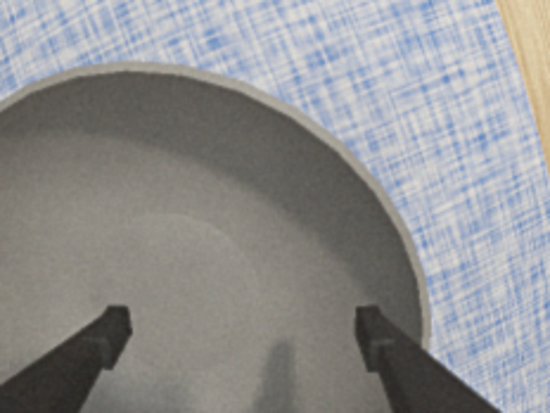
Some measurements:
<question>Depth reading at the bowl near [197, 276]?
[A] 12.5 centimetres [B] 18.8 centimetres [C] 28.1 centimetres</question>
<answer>[B] 18.8 centimetres</answer>
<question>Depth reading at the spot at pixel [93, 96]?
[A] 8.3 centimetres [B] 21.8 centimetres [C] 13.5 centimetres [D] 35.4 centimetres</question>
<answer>[C] 13.5 centimetres</answer>
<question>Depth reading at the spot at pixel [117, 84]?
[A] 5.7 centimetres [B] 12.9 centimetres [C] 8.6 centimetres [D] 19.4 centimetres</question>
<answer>[B] 12.9 centimetres</answer>
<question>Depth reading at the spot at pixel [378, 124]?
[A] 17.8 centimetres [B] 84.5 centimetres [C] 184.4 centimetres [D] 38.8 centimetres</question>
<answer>[A] 17.8 centimetres</answer>
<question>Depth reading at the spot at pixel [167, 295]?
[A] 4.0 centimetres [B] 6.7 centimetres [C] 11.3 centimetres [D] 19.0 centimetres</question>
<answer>[D] 19.0 centimetres</answer>
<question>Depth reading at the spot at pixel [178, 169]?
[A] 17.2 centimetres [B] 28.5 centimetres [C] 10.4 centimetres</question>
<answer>[A] 17.2 centimetres</answer>
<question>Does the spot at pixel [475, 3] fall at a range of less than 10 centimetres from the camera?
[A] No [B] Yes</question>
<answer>[A] No</answer>
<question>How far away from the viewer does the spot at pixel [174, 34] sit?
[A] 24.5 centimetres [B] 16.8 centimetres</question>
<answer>[B] 16.8 centimetres</answer>
